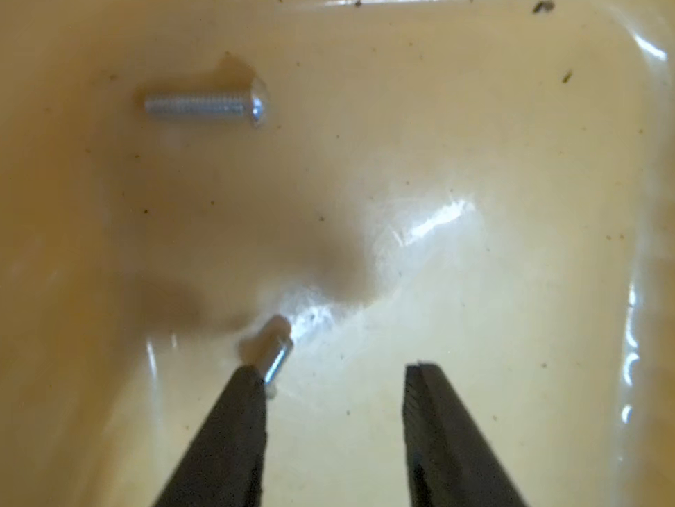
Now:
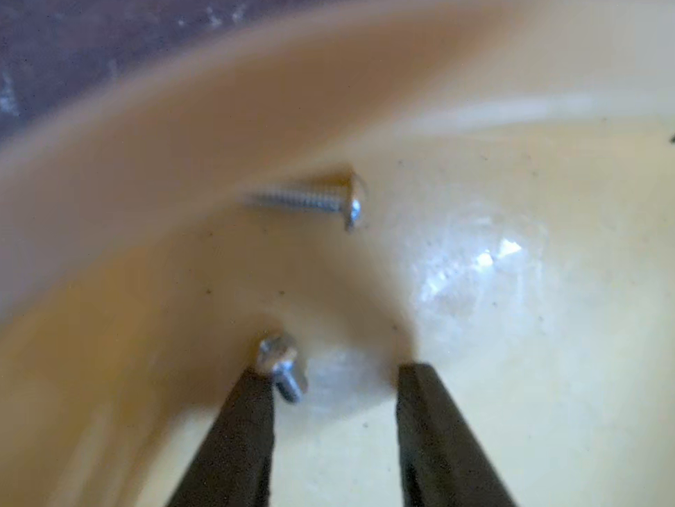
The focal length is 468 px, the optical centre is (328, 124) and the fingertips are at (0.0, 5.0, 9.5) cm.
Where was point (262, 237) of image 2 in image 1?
[185, 152]
